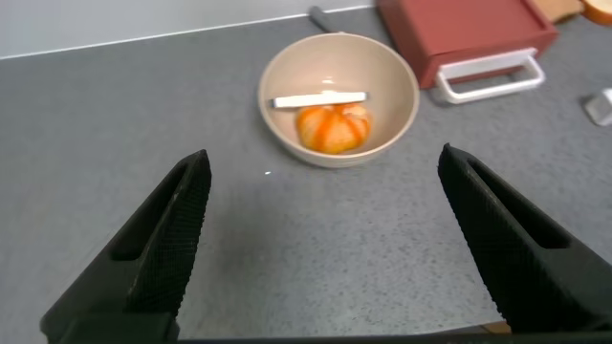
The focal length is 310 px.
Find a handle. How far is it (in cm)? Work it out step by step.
Position in the image: (493, 62)
Edges: (438, 86), (539, 67)
Size in pixels = √((539 - 438)² + (86 - 67)²) = 103 px
True size ≈ 15.5 cm
Distance from the camera = focal length · true size / size in pixels = 310 · 15.5 / 103 = 46.7 cm
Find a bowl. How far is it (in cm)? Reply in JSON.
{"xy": [332, 62], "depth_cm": 46.1}
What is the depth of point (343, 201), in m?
0.427
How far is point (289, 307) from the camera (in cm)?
37.2
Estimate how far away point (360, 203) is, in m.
0.425
